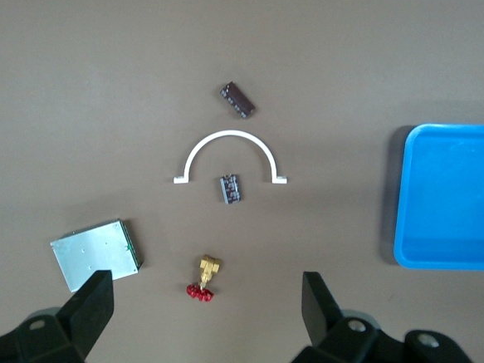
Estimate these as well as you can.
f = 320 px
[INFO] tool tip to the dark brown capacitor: 41.8 centimetres.
